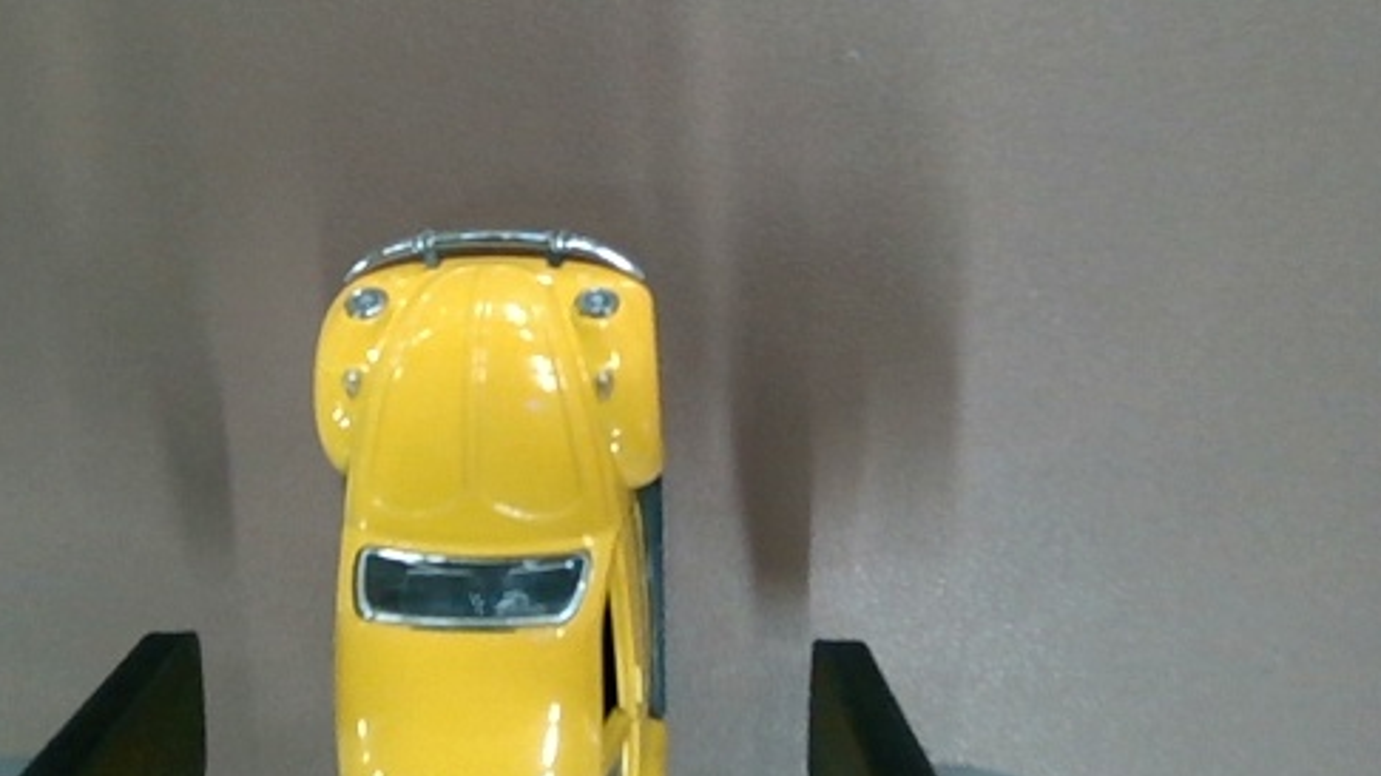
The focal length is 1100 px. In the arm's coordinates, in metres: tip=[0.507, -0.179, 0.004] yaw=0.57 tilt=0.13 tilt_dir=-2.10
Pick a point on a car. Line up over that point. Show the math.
Car: pixel (498, 609)
Spot straight below the gripper: (517, 669)
Offset right in the picture ≈ 0.002 m
Offset up in the picture ≈ 0.022 m
Picture right, in the arm's axes = (cos(yaw), sin(yaw)) = (cos(0.57), sin(0.57)) = (0.842, 0.540)
Picture up, in the arm's axes = (-sin(yaw), cos(yaw)) = (-0.540, 0.842)
Move = offset right · picture right + offset up · picture up = 0.002 · (0.842, 0.540) + 0.022 · (-0.540, 0.842) = (-0.010, 0.020) m
New position = tip + move = (0.507, -0.179) + (-0.010, 0.020) = (0.497, -0.159) m
Length of the move = √((-0.010)² + 0.020²) = 0.022 m
Lined up before the move (within 0.02 m)? 0.022 ≥ 0.02, so no
